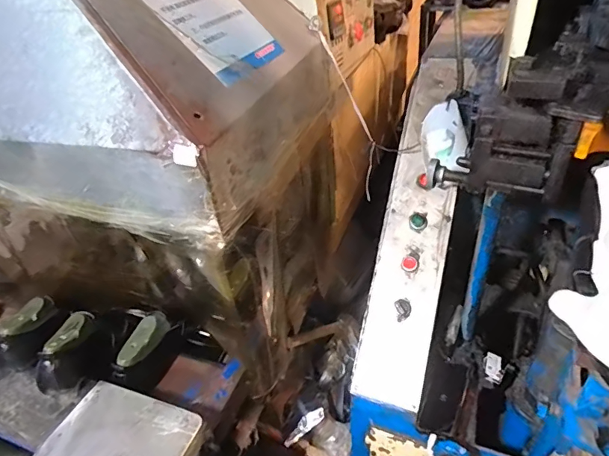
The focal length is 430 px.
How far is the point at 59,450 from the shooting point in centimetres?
66.4

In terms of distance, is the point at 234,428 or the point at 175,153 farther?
the point at 234,428

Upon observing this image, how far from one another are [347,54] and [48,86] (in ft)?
2.334

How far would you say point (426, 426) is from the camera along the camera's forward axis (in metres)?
0.826

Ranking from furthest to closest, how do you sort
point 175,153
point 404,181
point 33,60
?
point 404,181, point 33,60, point 175,153

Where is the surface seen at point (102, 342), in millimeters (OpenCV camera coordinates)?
(-402, 225, 854)

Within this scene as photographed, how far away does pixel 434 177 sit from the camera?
716 mm

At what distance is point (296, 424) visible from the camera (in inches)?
40.73

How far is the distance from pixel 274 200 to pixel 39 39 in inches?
16.64

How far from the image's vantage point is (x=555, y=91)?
1.869 ft

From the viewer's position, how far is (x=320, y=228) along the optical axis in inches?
44.05

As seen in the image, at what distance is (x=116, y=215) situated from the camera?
66.7 centimetres

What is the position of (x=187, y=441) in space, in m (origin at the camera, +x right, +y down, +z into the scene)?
(-0.178, 0.322, 0.664)

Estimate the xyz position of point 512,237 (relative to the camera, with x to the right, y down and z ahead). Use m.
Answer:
(0.477, 0.020, 1.025)

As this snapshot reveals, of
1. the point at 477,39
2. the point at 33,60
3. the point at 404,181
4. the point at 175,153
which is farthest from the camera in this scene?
the point at 477,39

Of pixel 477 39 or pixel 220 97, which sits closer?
pixel 220 97

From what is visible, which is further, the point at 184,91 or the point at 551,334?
the point at 551,334

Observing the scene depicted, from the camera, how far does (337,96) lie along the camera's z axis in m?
1.022

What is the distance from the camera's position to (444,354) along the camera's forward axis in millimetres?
939

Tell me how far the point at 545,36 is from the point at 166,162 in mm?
720

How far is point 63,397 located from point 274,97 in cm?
64.4

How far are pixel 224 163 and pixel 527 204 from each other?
71.4 cm

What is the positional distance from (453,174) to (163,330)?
0.610 meters
